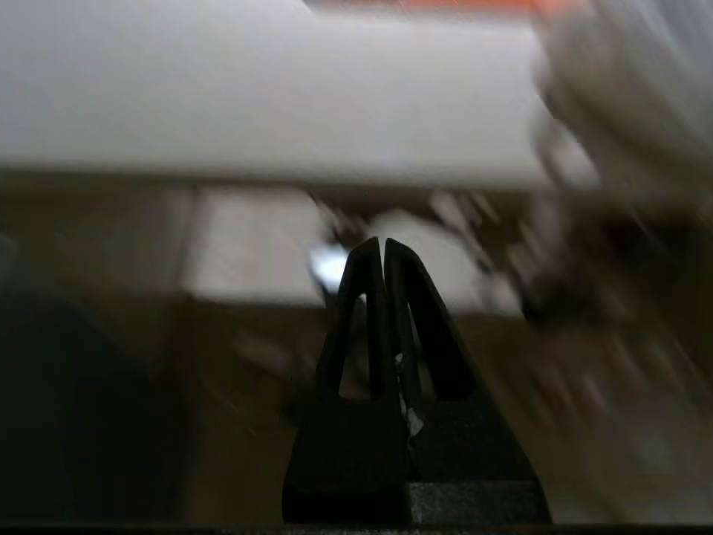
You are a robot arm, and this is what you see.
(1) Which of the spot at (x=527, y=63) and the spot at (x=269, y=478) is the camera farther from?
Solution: The spot at (x=269, y=478)
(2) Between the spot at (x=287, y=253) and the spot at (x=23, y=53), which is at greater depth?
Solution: The spot at (x=287, y=253)
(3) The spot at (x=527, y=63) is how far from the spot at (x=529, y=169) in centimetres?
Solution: 16.0 cm
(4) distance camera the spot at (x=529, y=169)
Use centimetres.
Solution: 46.9 cm
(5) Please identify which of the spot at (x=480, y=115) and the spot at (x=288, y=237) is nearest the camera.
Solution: The spot at (x=480, y=115)
